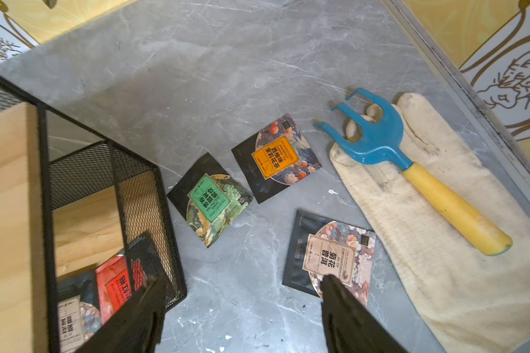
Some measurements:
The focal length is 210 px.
Q: Is my hand over to the left of the yellow handle?
A: Yes
Q: Answer down or up: on screen, which way is the cream cloth @ x=471, y=291 from the yellow handle?
A: Down
Q: So in this frame, is the gripper off to the left or the right of the cream cloth @ x=471, y=291?
A: Left
